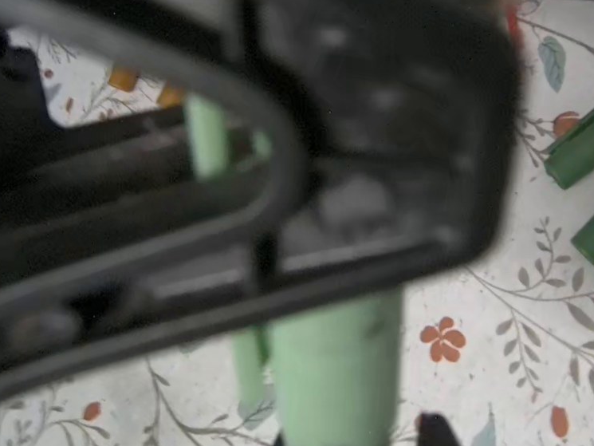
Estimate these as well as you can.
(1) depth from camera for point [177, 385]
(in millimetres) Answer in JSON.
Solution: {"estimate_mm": 272}
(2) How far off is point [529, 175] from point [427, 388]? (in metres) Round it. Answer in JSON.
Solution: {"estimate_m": 0.09}
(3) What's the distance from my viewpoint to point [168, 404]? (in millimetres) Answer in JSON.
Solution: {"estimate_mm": 273}
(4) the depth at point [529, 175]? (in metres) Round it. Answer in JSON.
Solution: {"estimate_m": 0.20}
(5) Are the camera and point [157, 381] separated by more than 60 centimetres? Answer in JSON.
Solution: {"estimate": false}
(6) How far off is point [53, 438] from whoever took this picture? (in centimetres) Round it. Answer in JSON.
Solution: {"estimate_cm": 30}
